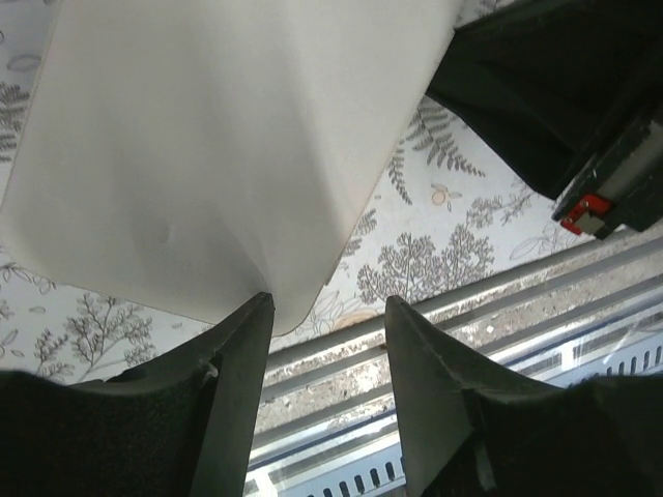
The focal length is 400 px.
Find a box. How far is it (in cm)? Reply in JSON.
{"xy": [207, 156], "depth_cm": 12.8}
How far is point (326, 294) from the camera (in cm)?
21.1
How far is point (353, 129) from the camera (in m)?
0.13
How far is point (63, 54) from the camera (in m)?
0.11
